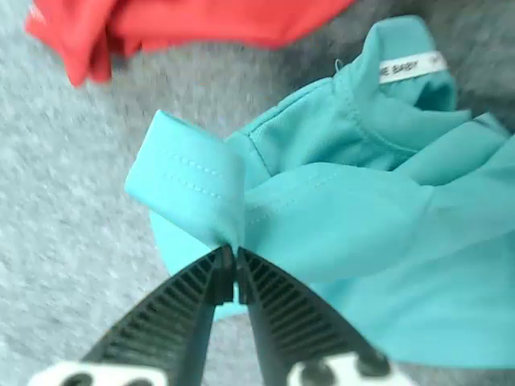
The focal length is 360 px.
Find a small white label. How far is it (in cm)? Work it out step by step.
Position in the image: (411, 67)
Opposite edges: (409, 55), (414, 76)
Size in the image = sqrt((414 - 409)^2 + (76 - 55)^2) = 22 px
Real size: about 1.1 cm
Distance = focal length * real size / size in the image = 360 * 1.1 / 22 = 18.0 cm
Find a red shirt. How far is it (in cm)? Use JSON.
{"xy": [200, 21], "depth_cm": 19.0}
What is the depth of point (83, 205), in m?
0.259
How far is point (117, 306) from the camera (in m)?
0.271
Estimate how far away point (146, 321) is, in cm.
9.2
